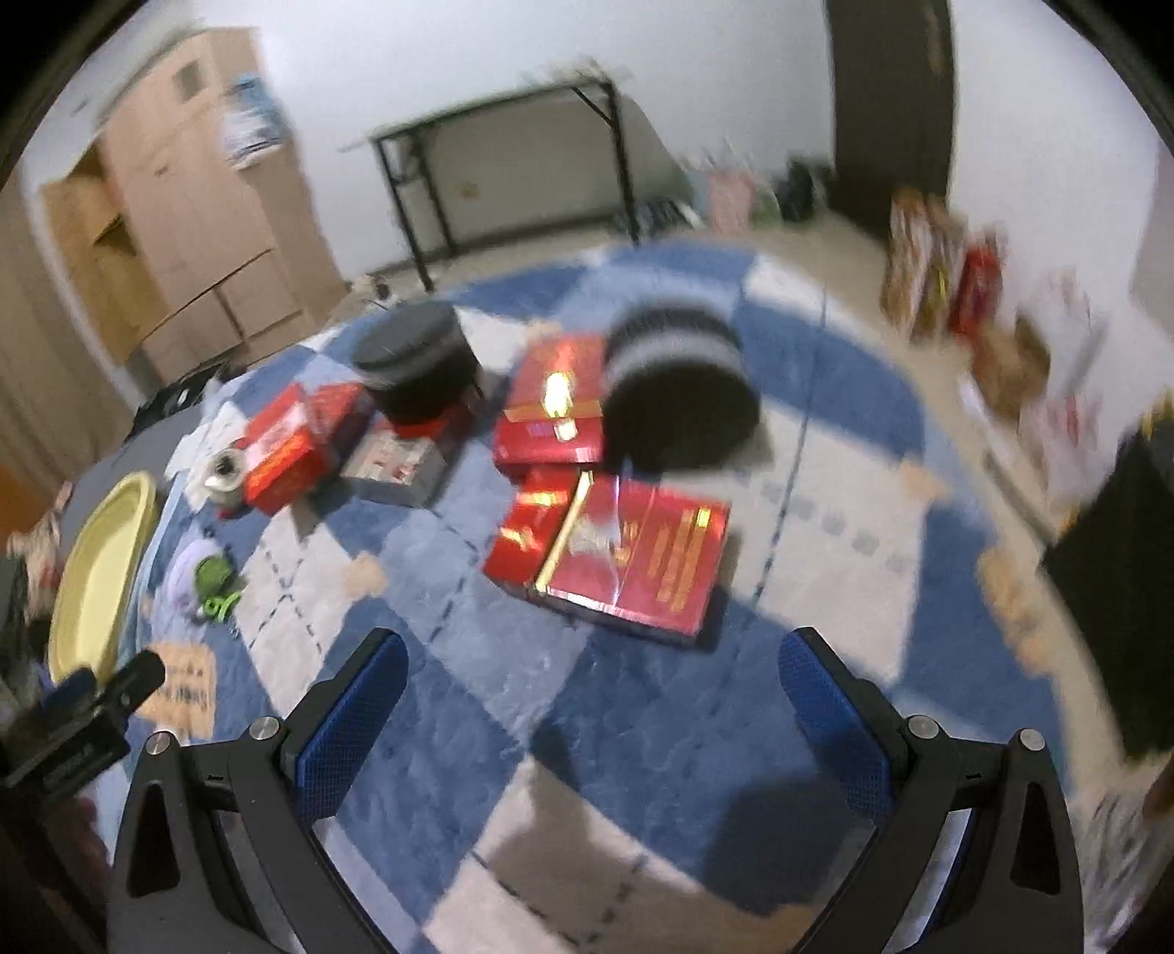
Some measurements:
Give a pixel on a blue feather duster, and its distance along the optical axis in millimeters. No blue feather duster in this image.
